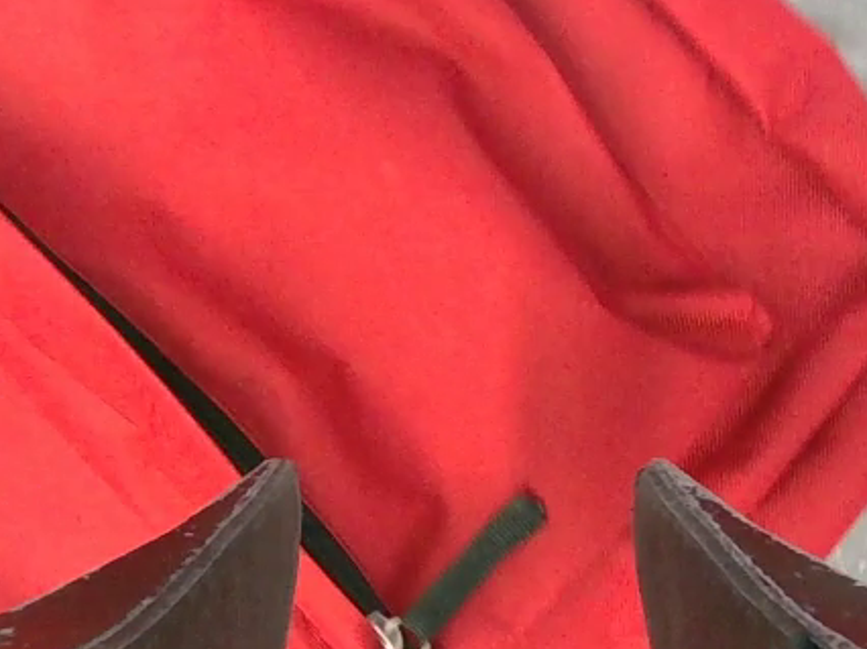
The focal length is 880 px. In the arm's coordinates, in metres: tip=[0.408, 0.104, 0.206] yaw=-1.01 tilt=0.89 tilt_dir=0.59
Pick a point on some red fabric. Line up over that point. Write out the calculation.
Red fabric: pixel (477, 182)
Spot straight below the gripper: (480, 442)
Offset right in the picture ≈ -0.001 m
Offset up in the picture ≈ 0.072 m
Picture right, in the arm's axes = (cos(yaw), sin(yaw)) = (cos(-1.01), sin(-1.01)) = (0.532, -0.847)
Picture up, in the arm's axes = (-sin(yaw), cos(yaw)) = (0.847, 0.532)
Move = offset right · picture right + offset up · picture up = -0.001 · (0.532, -0.847) + 0.072 · (0.847, 0.532) = (0.060, 0.039) m
Goal = tip + move = (0.408, 0.104) + (0.060, 0.039) = (0.468, 0.143) m
Length of the move = √(0.060² + 0.039²) = 0.072 m
Lined up to begin with (within 0.02 m)? 0.072 ≥ 0.02, so no
